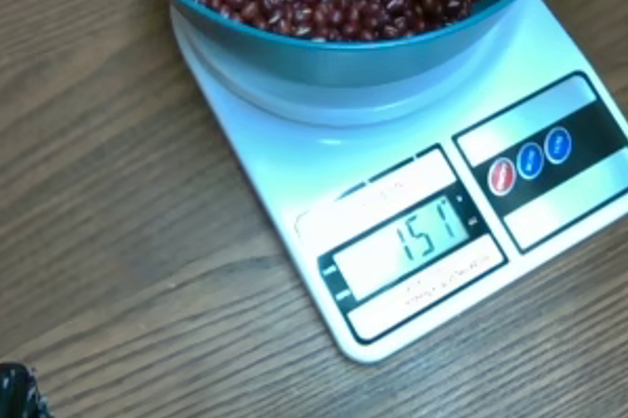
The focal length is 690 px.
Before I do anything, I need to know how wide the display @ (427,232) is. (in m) 0.020 m
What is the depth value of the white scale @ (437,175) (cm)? 27.5 cm
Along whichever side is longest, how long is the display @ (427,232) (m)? 0.051 m
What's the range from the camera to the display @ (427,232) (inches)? 10.6 in
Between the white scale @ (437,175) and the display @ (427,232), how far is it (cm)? 2.3 cm
